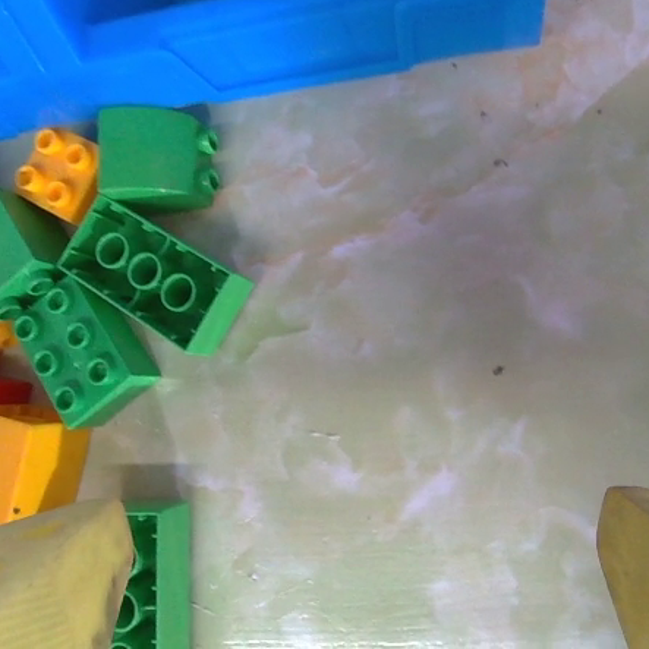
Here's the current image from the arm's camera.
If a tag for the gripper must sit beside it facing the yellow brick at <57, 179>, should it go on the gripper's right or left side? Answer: Left.
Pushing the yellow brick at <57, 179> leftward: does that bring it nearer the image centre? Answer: No.
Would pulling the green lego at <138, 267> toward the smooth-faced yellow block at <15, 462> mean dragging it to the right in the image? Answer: No.
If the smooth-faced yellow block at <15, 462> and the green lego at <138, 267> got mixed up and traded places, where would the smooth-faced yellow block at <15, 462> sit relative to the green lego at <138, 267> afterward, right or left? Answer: Right.
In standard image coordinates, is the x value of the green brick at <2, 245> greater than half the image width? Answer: No.
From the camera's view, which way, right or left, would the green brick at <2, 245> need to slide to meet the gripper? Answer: Right.
